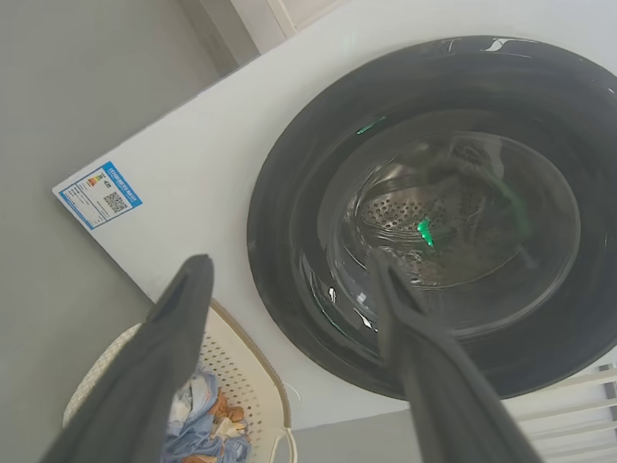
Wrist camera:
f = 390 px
Imagine sliding the washer near 237,120 to where the clothes near 204,442 is: how far left/right, up/down and forward/back does it go, by the camera's axes?
A) right: 2.4 in, down: 16.7 in, forward: 3.7 in
B) left: 2.4 in, down: 16.7 in, forward: 3.7 in
C) right: 2.4 in, up: 16.7 in, forward: 3.7 in
D) left: 2.4 in, up: 16.7 in, forward: 3.7 in
B
Using the clothes near 204,442 as the anchor, say whether the blue label is right or left of it in the image.
A) left
B) right
A
Quick one: in the image, is the blue label right of the basket near 261,387 or left of it?
A) left
B) right
A
Does the blue label measure narrower than 4 in?
A) Yes
B) No
A
To reach the basket near 261,387, which vertical direction in the picture must the washer travel?
A) down
B) up
A
For the washer to reach the blue label, which vertical direction in the image does it need to move?
A) down
B) up
A
